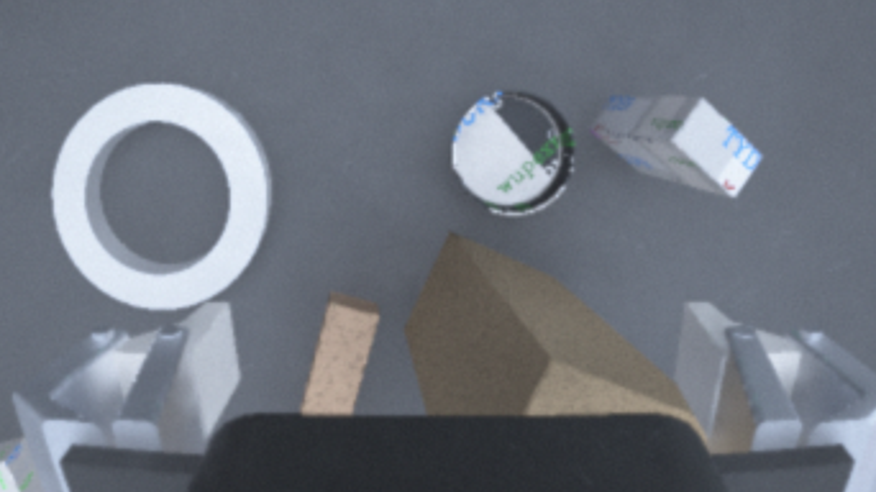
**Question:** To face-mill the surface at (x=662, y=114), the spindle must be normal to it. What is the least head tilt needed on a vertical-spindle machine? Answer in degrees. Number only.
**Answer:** 90

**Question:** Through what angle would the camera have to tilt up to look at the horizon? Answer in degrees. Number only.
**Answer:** 76

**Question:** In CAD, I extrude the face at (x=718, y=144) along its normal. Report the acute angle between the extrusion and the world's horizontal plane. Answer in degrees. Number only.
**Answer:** 90

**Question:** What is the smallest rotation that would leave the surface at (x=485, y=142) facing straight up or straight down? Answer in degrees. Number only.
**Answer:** 0

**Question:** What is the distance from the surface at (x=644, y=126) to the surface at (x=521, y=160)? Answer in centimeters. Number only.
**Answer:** 8

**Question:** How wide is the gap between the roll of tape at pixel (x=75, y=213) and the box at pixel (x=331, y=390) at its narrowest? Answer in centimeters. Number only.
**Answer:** 5

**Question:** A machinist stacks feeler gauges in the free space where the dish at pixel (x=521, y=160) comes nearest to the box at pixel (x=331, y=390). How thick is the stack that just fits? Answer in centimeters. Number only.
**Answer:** 7

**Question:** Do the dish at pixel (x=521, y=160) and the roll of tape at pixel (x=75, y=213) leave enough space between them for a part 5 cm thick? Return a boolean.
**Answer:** true

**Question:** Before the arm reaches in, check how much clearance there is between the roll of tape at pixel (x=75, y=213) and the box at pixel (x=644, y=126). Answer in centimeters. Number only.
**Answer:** 17

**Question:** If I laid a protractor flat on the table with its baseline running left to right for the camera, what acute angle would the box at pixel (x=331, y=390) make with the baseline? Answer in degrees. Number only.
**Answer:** 73

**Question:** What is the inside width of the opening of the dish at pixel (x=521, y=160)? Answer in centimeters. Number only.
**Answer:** 6

